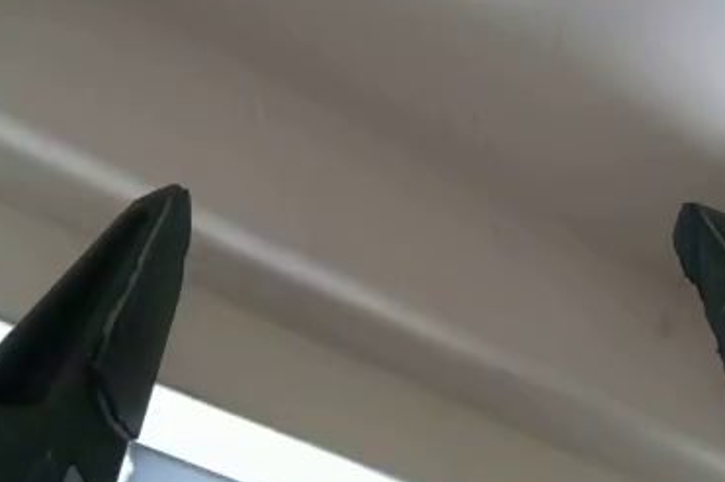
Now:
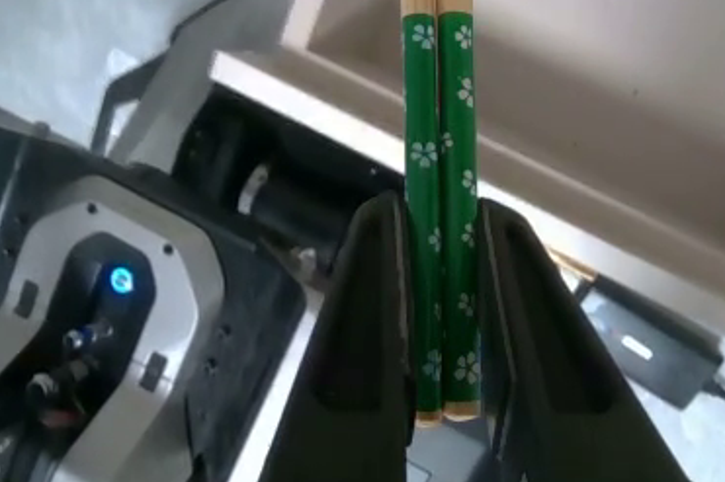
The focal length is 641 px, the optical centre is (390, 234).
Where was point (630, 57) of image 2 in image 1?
[498, 28]
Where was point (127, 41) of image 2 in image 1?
out of view
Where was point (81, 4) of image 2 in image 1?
out of view
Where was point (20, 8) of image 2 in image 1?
out of view
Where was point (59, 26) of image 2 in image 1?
out of view
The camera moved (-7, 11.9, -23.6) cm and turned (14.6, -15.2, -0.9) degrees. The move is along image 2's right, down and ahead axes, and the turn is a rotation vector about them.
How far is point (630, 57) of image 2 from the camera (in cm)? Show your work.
Match in image 1: (498, 28)
Lens distortion: small
With the camera's turn undone = (498, 28) rotated by (-14.6, 15.2, 0.9) degrees = (678, 192)
Parallax in y = 192 - 57 = 135 px
Pixels from centre = 192 - 234 = -42 px
Depth = (focal length × move down - pixels from centre × move ahead) / parallax = (641 × 11.9 - (-42) × (-23.6)) / 135 = (7627.9 - 991.2) / 135 = 6636.7 / 135 = 49.2 cm
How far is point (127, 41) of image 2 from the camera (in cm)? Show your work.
Match in image 1: out of view, so can't triangulate
Depth by eye ≈ 98.9 cm
